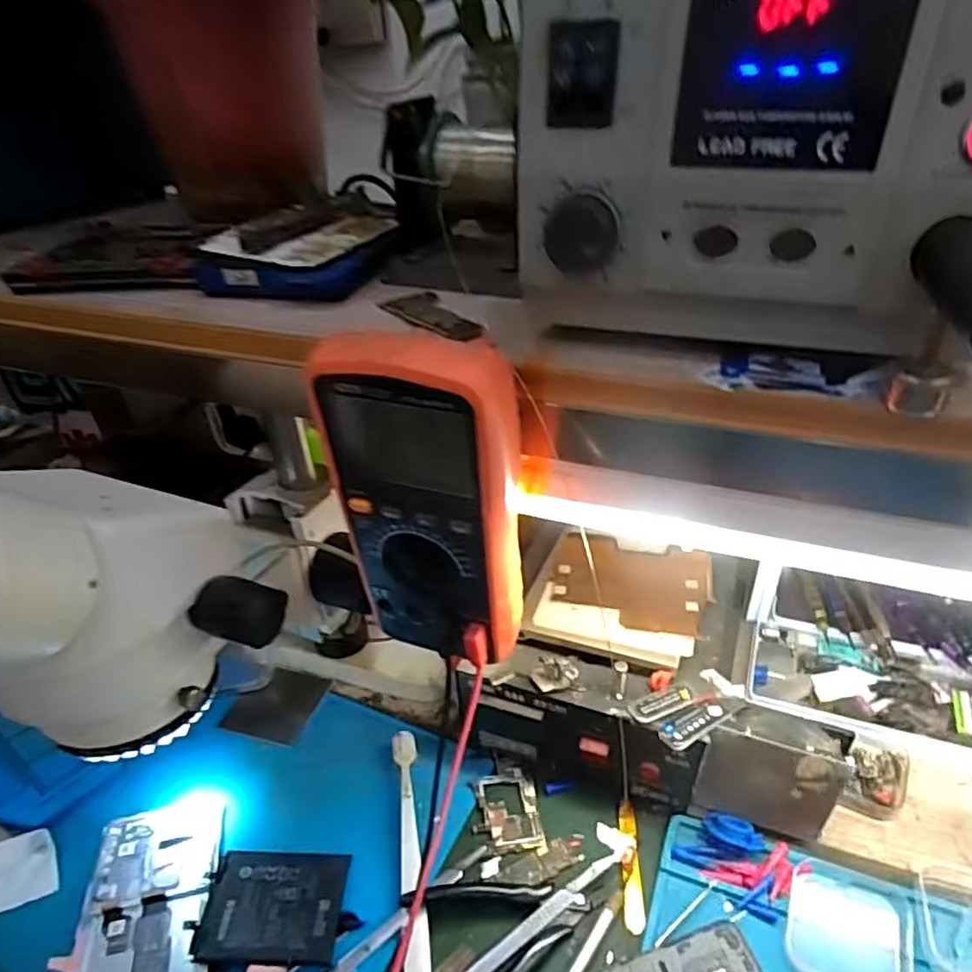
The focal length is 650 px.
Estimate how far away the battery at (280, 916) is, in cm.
39.0
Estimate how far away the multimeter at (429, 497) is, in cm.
32.1
